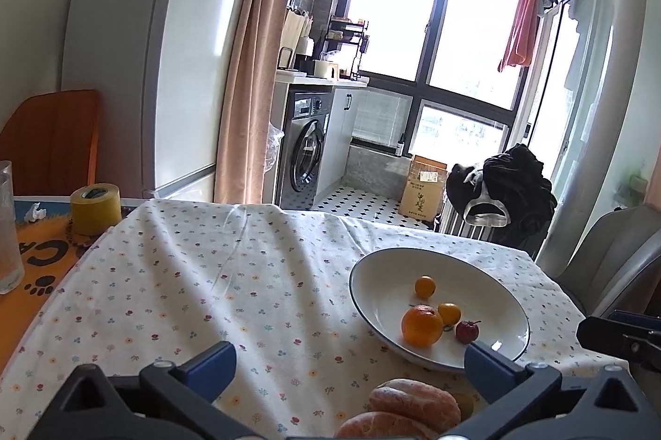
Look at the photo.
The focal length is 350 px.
Starting at the small orange fruit near (421, 321) in the picture, which horizontal direction leads toward the yellow tape roll, right or left?
Left.

Scanning the photo bottom row first and moving up, which gets encountered later, the yellow tape roll or the red fruit near (466, 332)?
The yellow tape roll.

Suppose someone rolled the small orange fruit near (421, 321) directly at the yellow tape roll. Would it head toward the right or left of the photo?
Left.

